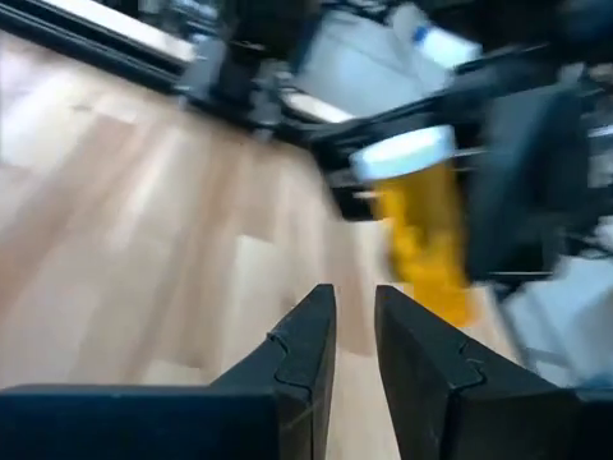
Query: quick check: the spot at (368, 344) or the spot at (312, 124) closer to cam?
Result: The spot at (368, 344).
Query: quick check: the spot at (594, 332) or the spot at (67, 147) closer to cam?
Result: The spot at (67, 147).
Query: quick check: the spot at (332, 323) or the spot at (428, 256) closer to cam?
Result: The spot at (332, 323).
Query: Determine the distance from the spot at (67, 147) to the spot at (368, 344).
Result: 12.6 inches.
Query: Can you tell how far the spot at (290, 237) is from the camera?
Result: 16.4 inches.
